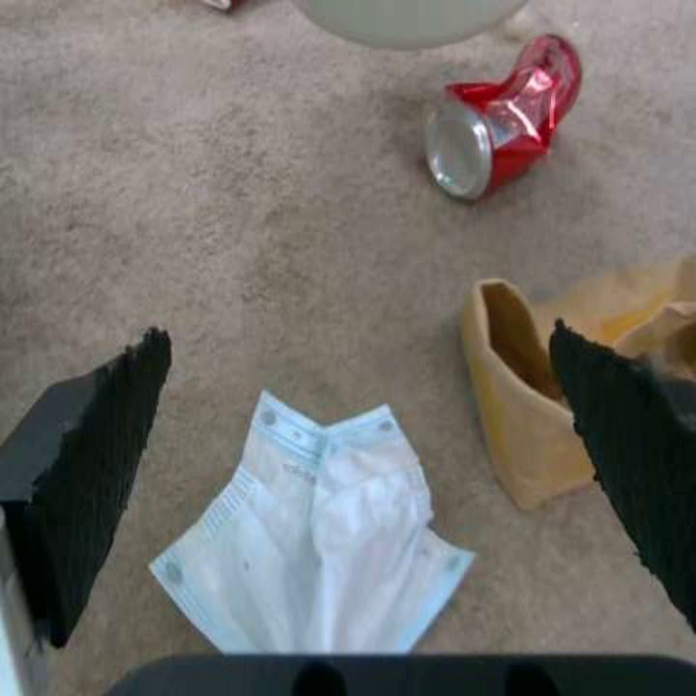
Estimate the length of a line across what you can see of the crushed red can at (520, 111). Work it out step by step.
True span ≈ 13.0 cm
Edges: (428, 161), (581, 78)
Span in the image = √((581 - 428)² + (161 - 78)²) = 174 px
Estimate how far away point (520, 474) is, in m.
0.223
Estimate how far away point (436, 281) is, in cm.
31.4
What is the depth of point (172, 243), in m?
0.316
